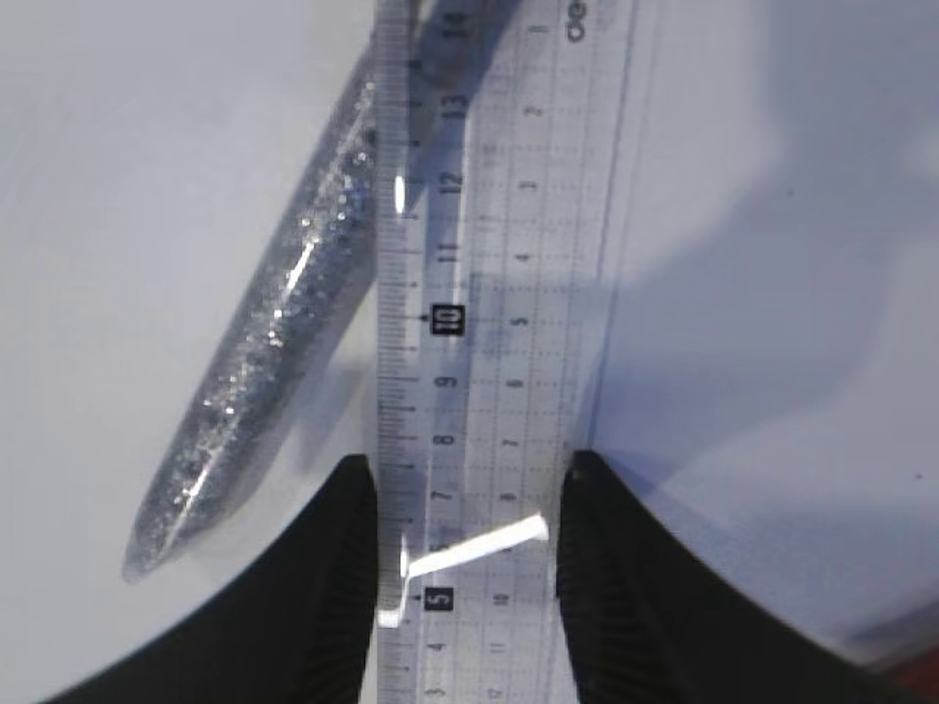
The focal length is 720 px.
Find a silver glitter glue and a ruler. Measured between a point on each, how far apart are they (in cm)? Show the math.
Silver glitter glue: pixel (311, 279), depth ~ 10.8 cm
Ruler: pixel (509, 110), depth ~ 10.3 cm
Gap across the image ~ 3.8 cm
Depth gap = 10.8 - 10.3 = 0.5 cm
Total distance = sqrt(gap across the image**2 + depth gap**2) = sqrt(3.8**2 + 0.5**2) = 3.8 cm
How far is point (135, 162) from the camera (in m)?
0.12
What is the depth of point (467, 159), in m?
0.10
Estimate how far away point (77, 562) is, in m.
0.14
